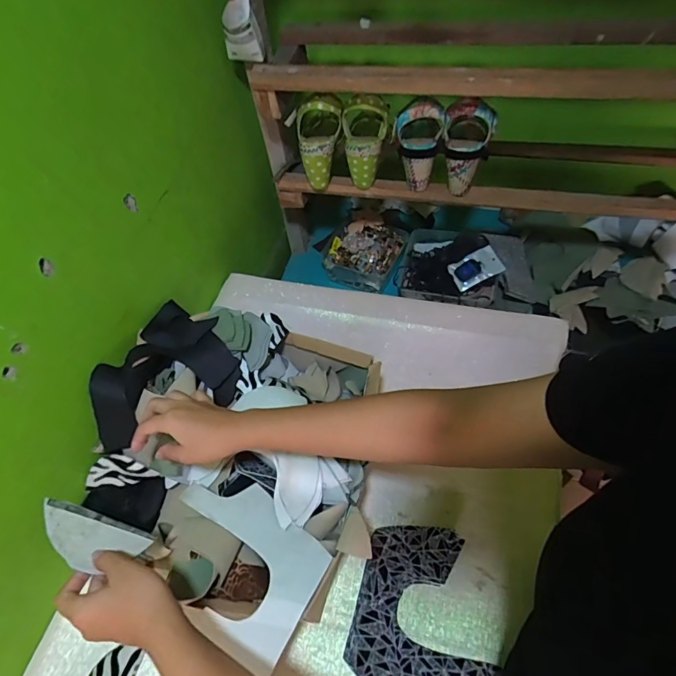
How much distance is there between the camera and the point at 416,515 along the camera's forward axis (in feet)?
1.897

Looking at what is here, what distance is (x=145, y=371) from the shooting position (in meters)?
0.564

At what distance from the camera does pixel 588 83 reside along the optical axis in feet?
1.987

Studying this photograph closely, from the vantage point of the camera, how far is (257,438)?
450mm

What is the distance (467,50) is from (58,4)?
2.046ft

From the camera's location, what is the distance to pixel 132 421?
54.9cm

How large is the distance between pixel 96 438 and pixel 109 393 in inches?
2.48

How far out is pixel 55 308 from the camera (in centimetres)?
48.2

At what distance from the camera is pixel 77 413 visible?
53.1 centimetres

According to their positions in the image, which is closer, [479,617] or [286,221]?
[479,617]

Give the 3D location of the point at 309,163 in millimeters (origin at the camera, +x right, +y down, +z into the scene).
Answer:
(-51, -309, 768)

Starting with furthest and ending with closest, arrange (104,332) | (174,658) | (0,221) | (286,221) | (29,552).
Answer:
(286,221) > (104,332) > (29,552) > (0,221) > (174,658)

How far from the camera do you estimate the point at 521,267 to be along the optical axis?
0.925m

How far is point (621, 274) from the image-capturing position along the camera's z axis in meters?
0.932

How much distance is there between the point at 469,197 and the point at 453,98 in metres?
0.166

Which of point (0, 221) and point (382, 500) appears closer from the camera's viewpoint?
point (0, 221)

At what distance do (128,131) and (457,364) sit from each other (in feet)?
1.902

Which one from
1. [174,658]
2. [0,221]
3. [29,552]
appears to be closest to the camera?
[174,658]

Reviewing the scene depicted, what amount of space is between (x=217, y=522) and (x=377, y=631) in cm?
22.2

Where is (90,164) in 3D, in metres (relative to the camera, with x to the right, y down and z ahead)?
(-0.288, -0.201, 0.504)

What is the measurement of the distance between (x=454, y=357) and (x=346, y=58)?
64.4 cm

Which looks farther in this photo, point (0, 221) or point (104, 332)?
point (104, 332)

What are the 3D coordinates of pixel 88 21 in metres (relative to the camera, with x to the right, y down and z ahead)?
(-0.273, -0.345, 0.473)
